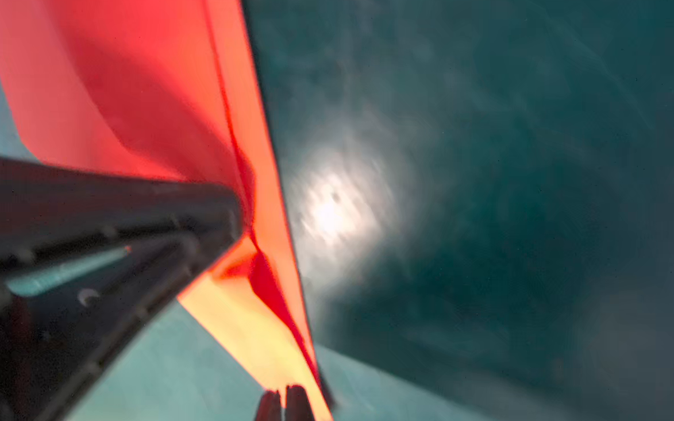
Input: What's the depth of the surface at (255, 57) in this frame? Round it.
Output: About 9 cm.
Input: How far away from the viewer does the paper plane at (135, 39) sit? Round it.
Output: About 9 cm.
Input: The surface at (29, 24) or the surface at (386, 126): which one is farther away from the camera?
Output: The surface at (29, 24).
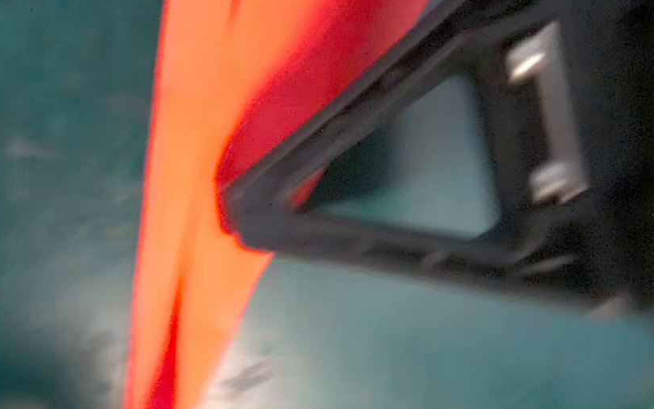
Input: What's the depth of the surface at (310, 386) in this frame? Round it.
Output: About 15 cm.
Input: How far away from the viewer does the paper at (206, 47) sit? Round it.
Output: About 13 cm.
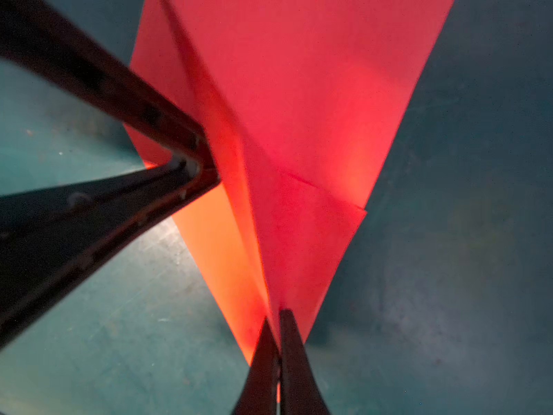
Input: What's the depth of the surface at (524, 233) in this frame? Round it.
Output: About 9 cm.
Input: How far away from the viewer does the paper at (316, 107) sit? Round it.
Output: About 8 cm.
